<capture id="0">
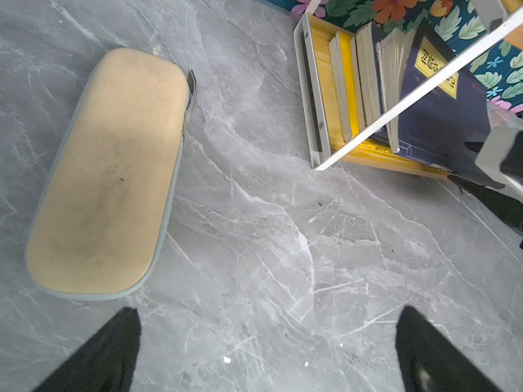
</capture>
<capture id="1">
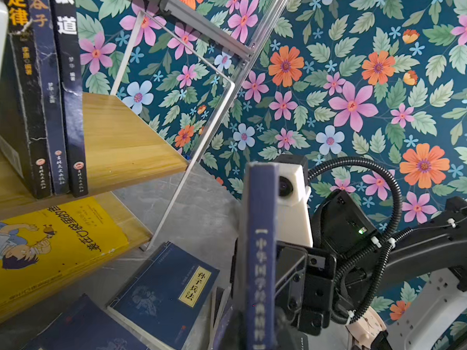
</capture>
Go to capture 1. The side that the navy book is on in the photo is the left.
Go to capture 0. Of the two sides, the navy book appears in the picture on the right.
